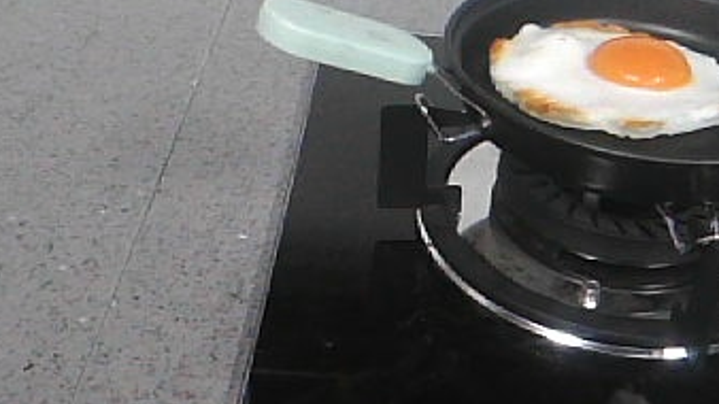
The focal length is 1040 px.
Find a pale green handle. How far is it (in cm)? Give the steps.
Position in the image: (315, 32)
Edges: (258, 16), (432, 65)
Apparent span = sqrt((432 - 258)^2 + (65 - 16)^2) = 181 px
Physical span ≈ 6.3 cm
Distance = focal length * physical span / apparent span = 1040 * 6.3 / 181 = 36.2 cm
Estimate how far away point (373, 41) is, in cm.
36.2
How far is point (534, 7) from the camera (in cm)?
46.7
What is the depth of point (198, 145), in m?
0.499
